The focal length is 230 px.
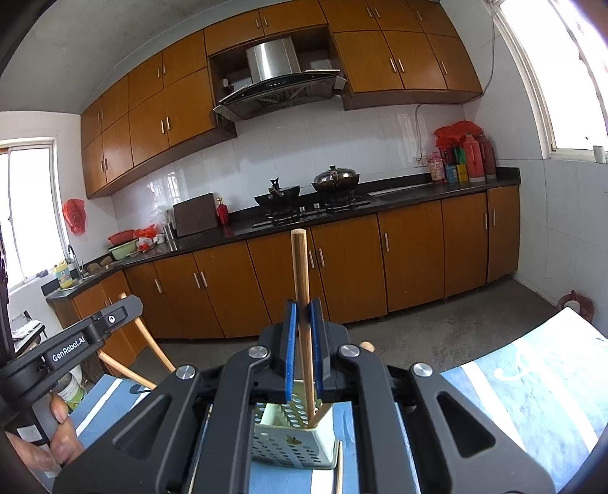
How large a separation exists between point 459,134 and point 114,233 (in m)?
3.288

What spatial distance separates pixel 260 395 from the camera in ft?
0.214

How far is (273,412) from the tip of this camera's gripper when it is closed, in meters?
0.168

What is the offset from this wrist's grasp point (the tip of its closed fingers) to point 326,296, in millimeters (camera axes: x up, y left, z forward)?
(-261, -134, 1241)

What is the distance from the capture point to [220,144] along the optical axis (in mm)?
1692

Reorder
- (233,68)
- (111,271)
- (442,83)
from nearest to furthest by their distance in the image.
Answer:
1. (442,83)
2. (111,271)
3. (233,68)

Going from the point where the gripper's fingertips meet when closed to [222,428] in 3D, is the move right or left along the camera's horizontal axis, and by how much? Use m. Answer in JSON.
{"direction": "left", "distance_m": 0.022}

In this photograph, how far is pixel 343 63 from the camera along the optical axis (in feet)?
3.780

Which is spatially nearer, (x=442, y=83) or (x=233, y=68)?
(x=442, y=83)

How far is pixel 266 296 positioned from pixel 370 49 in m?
1.767

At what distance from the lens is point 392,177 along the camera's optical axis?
166.7 cm

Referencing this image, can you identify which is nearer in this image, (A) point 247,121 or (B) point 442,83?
(B) point 442,83

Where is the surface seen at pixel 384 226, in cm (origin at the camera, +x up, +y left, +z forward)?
(11.0, -44.2, 122.9)

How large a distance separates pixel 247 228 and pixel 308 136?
0.839m

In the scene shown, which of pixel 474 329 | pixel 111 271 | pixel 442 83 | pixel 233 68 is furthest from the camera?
pixel 233 68

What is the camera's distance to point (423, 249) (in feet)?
4.099

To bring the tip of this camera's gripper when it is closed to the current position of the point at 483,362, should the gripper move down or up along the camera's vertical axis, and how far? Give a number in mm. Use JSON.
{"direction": "down", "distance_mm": 165}

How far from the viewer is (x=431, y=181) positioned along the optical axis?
1.634m

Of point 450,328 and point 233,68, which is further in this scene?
point 233,68

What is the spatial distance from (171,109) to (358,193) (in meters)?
1.544

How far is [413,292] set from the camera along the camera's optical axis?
1331 millimetres

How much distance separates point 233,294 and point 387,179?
1371 millimetres

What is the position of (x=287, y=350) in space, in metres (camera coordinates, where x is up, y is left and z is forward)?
(-0.039, 0.006, 0.082)

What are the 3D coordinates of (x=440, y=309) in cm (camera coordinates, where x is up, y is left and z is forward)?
(-41.1, -89.5, 131.7)

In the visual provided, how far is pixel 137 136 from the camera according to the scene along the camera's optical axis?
1340mm

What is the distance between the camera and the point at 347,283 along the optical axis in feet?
4.392

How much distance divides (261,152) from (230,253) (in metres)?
0.854
